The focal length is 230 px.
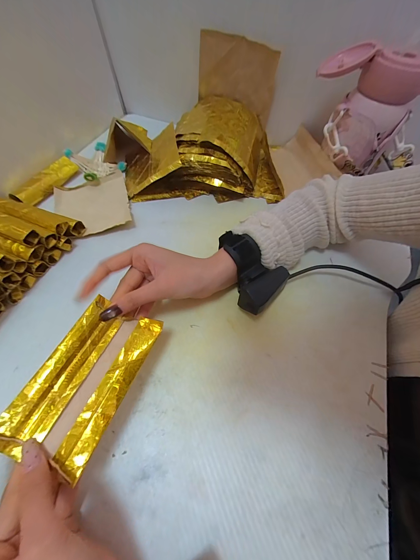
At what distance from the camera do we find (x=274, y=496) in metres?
0.205

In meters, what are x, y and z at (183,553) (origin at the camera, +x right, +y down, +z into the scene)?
(-0.021, 0.214, 0.184)

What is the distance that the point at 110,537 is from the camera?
18.7 cm

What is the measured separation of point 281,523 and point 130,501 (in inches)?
5.04

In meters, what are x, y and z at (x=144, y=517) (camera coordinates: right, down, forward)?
(-0.054, 0.196, 0.194)

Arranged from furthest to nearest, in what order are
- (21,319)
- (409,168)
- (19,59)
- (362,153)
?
(19,59)
(362,153)
(21,319)
(409,168)

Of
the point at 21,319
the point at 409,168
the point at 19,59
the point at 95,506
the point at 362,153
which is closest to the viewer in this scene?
the point at 95,506

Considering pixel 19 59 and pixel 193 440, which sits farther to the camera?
pixel 19 59

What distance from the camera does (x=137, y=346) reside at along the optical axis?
22.1cm

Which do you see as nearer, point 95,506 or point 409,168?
point 95,506

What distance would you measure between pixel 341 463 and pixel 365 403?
0.214ft

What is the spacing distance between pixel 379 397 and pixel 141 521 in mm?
254

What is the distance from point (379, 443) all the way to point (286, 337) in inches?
5.00

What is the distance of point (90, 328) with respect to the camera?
0.711ft

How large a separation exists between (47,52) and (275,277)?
0.539 m

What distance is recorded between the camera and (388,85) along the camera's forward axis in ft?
0.969

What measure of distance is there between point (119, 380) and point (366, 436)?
243 millimetres

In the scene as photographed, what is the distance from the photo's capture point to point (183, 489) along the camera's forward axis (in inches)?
8.03

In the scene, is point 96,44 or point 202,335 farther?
point 96,44

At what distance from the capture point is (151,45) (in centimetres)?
38.8

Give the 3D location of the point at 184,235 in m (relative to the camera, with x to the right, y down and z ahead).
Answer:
(-0.040, -0.067, 0.358)

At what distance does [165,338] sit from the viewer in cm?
27.2

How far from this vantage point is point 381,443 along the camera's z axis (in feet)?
0.751
